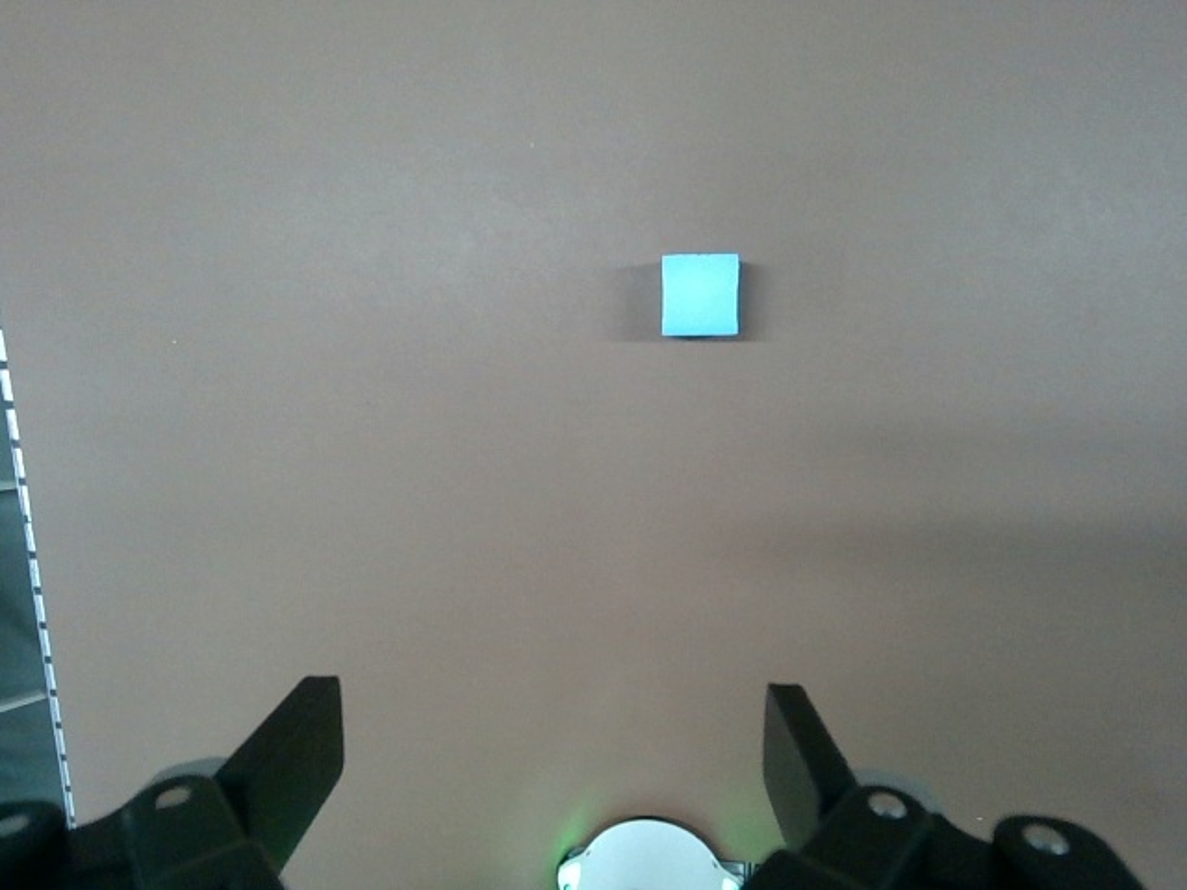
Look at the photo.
The breadth of the light blue block is about six centimetres.
The light blue block sits fifty-five centimetres from the camera.
